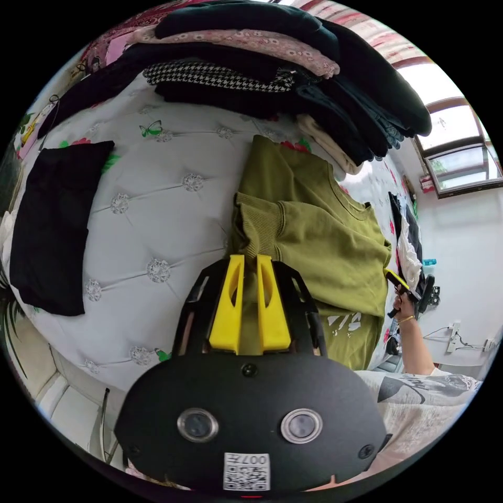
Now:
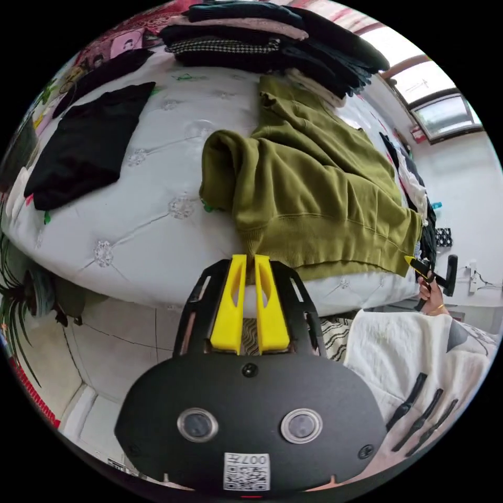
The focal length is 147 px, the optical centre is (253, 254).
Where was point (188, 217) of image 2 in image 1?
[148, 364]
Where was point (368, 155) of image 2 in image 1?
[364, 256]
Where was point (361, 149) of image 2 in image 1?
[358, 252]
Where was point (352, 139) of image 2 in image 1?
[350, 244]
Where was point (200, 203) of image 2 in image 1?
[156, 355]
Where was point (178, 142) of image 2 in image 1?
[129, 280]
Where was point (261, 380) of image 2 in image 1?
on the gripper
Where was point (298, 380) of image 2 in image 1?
on the gripper
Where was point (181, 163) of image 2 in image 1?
[134, 312]
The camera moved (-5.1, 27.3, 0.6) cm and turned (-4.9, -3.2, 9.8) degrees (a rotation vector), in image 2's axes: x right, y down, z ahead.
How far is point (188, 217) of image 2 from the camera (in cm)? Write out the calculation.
Match in image 1: (148, 364)
Lens distortion: too large to triangulate
Estimated depth ≈ 20.6 cm
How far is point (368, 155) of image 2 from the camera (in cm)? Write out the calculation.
Match in image 1: (364, 256)
Lens distortion: too large to triangulate
Estimated depth ≈ 36.4 cm
